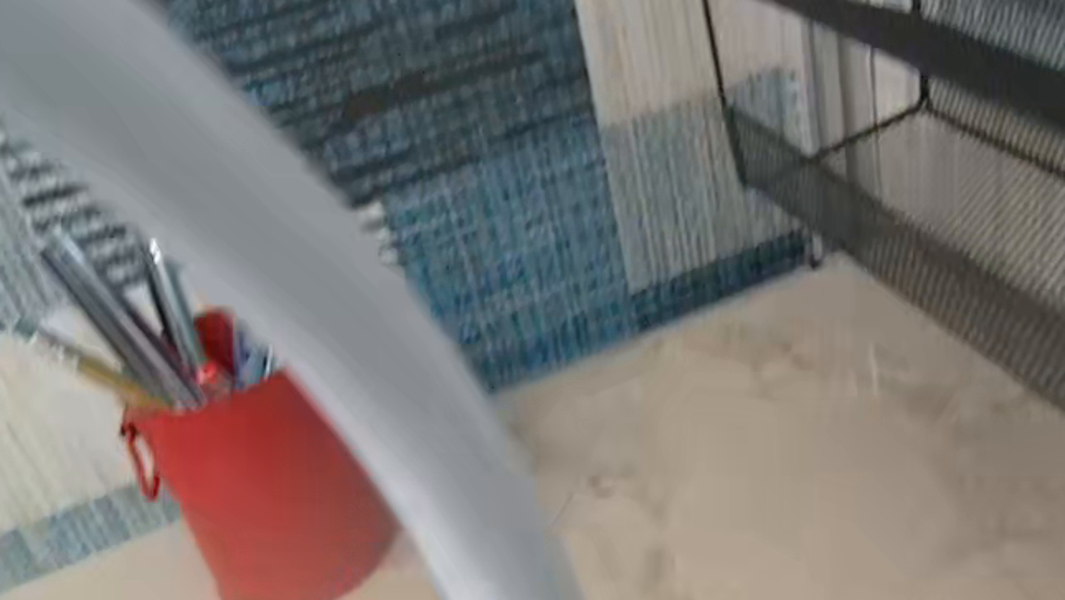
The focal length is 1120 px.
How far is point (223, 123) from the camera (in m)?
0.050
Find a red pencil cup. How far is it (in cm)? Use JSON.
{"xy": [284, 514], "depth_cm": 51.5}
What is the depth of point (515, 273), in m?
0.715
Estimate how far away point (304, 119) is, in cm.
62.6
